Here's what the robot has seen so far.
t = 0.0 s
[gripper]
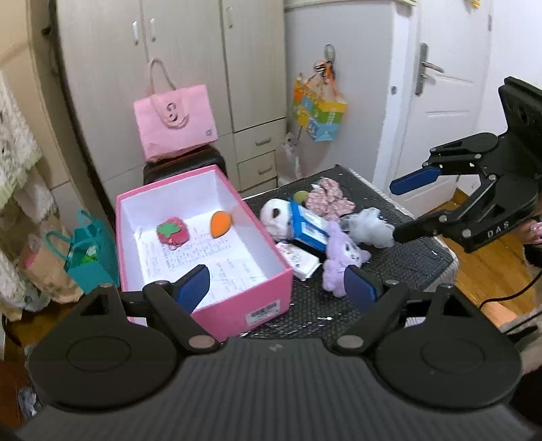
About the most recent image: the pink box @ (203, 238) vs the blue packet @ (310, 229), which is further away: It would be the pink box.
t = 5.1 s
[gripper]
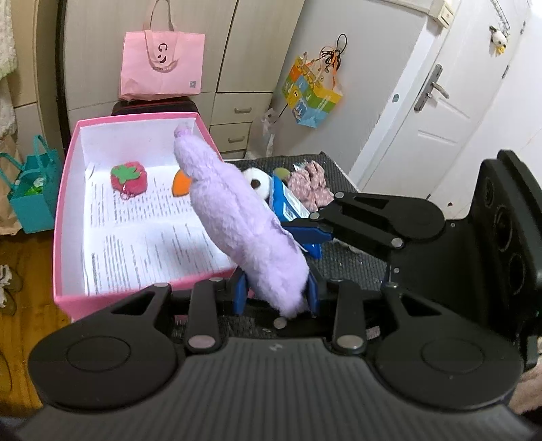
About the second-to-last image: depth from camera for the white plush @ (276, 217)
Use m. 0.431 m, roughly.
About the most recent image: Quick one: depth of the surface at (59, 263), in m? I'd say 0.164 m.
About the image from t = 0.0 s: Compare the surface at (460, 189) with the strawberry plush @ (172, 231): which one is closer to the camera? the strawberry plush @ (172, 231)
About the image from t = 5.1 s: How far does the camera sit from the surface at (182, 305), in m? I'd say 0.090 m.
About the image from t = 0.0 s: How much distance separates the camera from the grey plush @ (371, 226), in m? The camera is 0.422 m from the grey plush @ (371, 226).
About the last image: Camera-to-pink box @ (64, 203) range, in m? That's 0.206 m.
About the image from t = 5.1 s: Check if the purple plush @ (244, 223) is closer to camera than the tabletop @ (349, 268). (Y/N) Y
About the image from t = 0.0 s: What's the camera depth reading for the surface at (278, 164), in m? Maybe 1.492 m.
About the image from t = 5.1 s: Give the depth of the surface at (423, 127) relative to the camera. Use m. 0.933 m, roughly.
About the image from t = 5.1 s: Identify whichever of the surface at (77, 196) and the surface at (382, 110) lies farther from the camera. The surface at (382, 110), I'd say.
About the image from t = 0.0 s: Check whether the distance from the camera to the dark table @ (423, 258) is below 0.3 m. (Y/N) N
